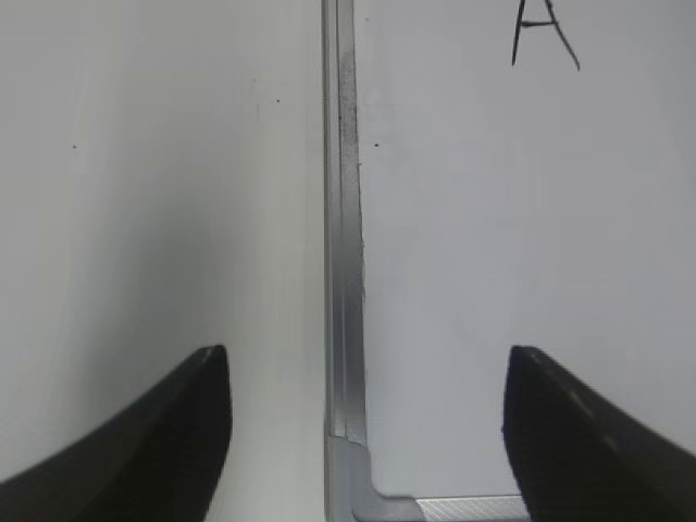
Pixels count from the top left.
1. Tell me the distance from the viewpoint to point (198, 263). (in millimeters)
roughly 288 mm
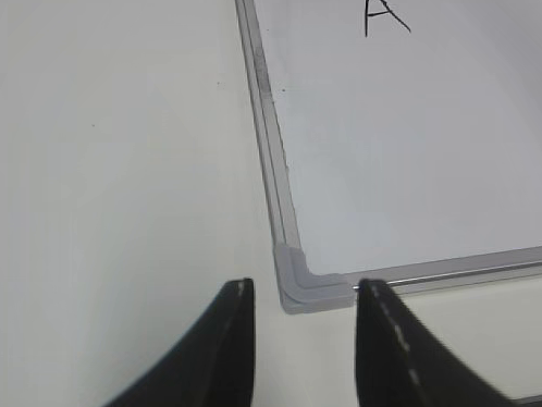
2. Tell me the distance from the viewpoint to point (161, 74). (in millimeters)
roughly 502 mm
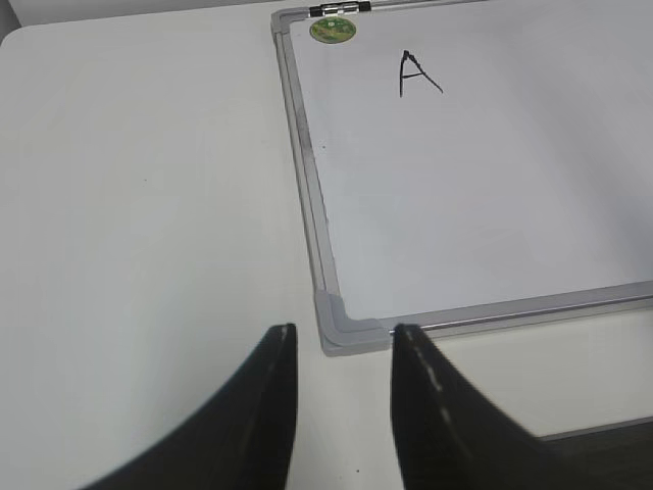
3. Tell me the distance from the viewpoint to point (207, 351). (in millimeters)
roughly 366 mm
